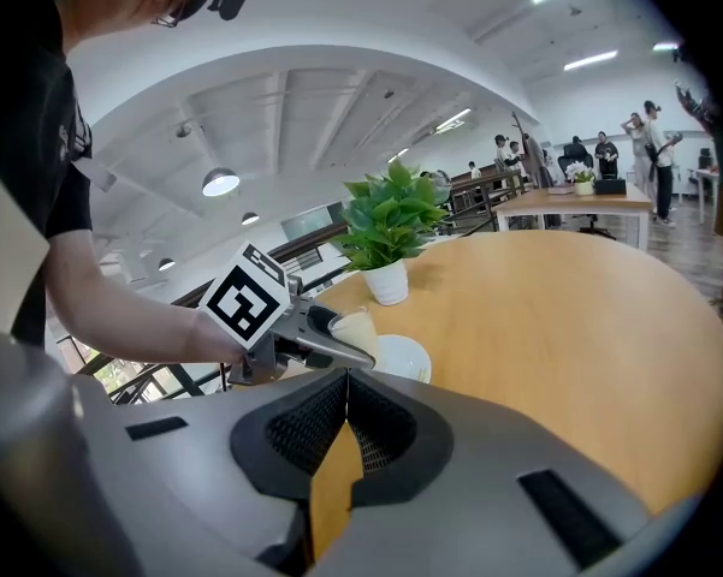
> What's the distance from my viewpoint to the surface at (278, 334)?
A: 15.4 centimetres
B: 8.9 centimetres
A
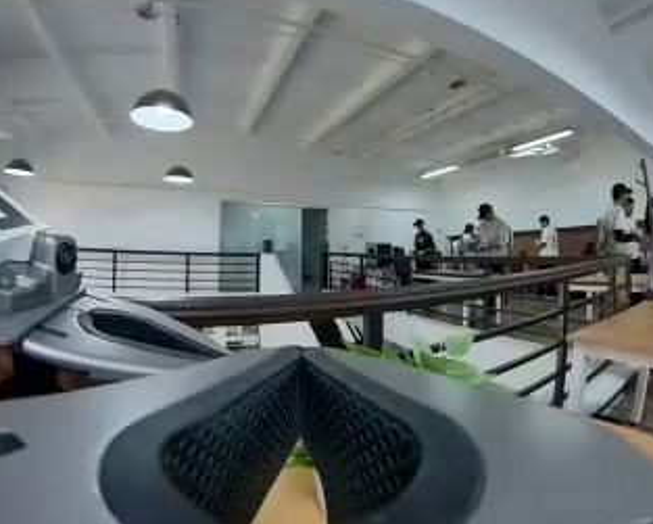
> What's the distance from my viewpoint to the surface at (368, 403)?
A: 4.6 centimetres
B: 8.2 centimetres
B
